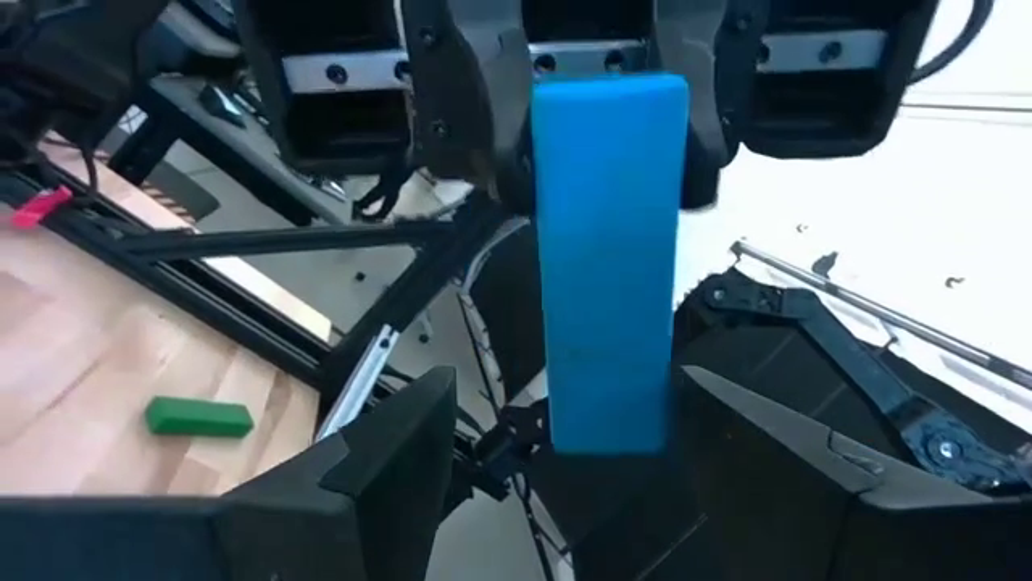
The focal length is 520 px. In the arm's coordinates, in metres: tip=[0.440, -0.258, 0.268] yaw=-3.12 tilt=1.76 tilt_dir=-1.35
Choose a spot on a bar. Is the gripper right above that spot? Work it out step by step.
Bar: pixel (608, 257)
Spot straight below the gripper: below the image
Gap right in the image ≈ -0.016 m
Gap up in the image ≈ -0.017 m (measured in the arm's xy plane; from this camera angle, the point appears above the landing spot)
Image right, in the arm's axes = (cos(yaw), sin(yaw)) = (cos(-3.12), sin(-3.12)) = (-1.000, -0.022)
Image up, in the arm's axes = (-sin(yaw), cos(yaw)) = (0.022, -1.000)
Move = gap right · image right + gap up · image up = -0.016 · (-1.000, -0.022) + (-0.017) · (0.022, -1.000) = (0.016, 0.017) m
New position = tip + move = (0.440, -0.258) + (0.016, 0.017) = (0.456, -0.241) m
Length of the move = √(0.016² + 0.017²) = 0.023 m
Lined up (within 0.02 m)? 0.023 ≥ 0.02, so no
